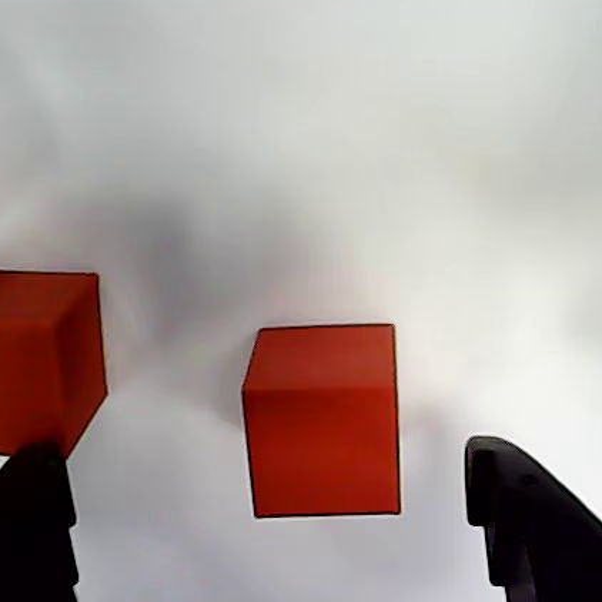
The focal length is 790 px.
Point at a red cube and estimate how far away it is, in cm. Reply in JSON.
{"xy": [318, 391], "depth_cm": 10.0}
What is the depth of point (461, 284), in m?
0.113
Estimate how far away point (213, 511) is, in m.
0.130
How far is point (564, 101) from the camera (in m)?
0.102
